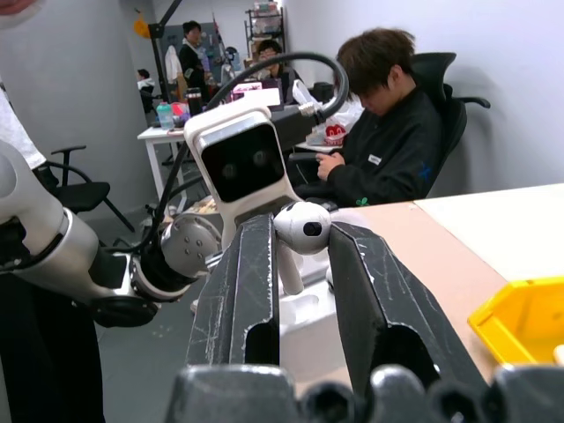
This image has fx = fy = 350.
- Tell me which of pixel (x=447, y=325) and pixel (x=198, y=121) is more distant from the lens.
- Pixel (x=198, y=121)
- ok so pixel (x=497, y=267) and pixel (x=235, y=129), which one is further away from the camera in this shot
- Pixel (x=497, y=267)
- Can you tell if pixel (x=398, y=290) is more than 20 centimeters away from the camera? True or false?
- False
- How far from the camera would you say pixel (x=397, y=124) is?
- Around 98.7 centimeters
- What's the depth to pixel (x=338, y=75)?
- Around 20.8 centimeters
